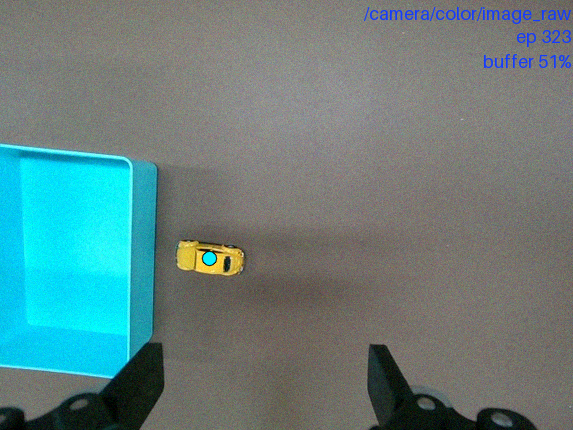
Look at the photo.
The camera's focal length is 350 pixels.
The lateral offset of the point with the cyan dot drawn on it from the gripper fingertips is 11.4 centimeters left.
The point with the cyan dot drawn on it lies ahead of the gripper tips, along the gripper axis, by 37.0 centimeters.
